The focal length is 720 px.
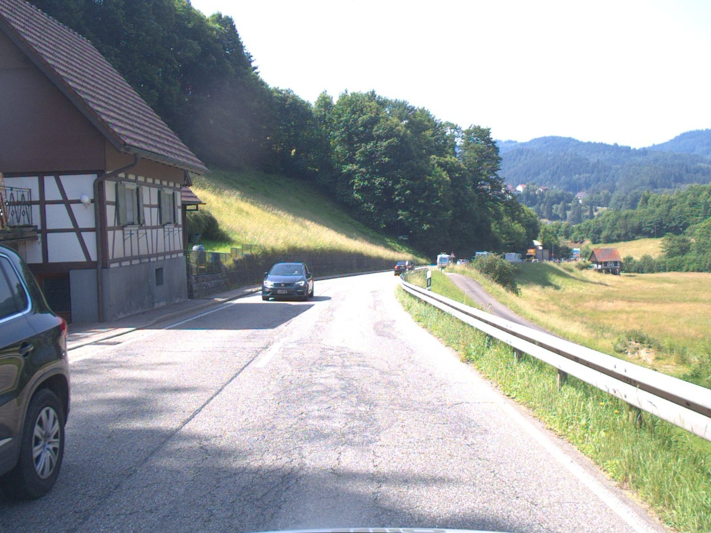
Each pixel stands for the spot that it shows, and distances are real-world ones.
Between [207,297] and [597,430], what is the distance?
23801 millimetres

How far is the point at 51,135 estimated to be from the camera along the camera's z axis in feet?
55.8

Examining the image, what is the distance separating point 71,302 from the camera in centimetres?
535

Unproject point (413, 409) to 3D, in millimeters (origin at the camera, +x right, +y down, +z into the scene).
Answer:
(609, 1438, 7594)

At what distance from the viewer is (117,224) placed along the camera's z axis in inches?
711

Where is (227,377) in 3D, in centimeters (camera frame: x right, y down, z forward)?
(-166, 138, 933)

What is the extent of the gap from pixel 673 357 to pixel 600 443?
48.7m

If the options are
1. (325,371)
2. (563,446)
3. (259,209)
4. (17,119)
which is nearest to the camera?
(563,446)

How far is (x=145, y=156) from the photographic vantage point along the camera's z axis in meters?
17.6

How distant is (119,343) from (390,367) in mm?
5659

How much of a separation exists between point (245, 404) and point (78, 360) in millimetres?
2700

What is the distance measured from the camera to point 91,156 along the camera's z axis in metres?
17.0

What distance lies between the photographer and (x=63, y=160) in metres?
17.1

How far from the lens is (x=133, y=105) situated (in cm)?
2235

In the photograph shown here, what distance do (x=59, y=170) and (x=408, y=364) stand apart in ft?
34.5

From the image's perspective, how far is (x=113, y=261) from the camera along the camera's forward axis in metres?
17.6

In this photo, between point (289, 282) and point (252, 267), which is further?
point (252, 267)

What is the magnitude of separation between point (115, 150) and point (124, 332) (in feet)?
16.2

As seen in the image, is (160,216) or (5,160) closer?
(5,160)

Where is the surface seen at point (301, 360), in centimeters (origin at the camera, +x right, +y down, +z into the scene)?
(-85, 141, 1129)

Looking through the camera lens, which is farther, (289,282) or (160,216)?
(289,282)

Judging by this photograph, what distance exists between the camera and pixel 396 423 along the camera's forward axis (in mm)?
6840

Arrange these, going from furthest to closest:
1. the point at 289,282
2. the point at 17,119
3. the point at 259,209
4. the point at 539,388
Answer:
the point at 259,209 > the point at 289,282 > the point at 17,119 > the point at 539,388
